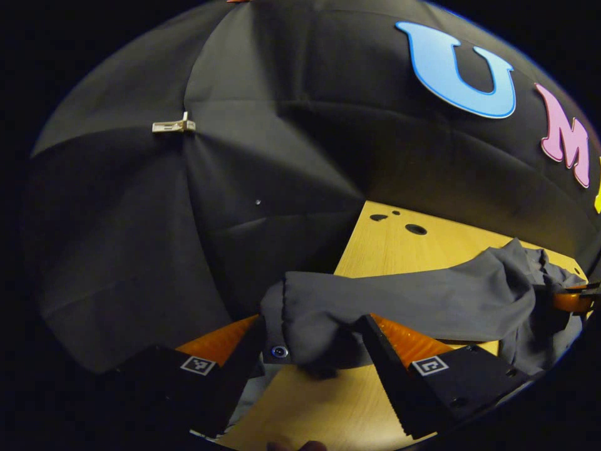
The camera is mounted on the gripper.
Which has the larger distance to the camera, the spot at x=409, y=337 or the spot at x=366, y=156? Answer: The spot at x=366, y=156
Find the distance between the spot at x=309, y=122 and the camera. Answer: Approximately 16.5 in
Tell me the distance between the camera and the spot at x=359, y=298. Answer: Approximately 7.4 in
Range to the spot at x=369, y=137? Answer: Approximately 16.0 in
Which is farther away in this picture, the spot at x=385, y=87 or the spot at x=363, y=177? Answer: The spot at x=363, y=177
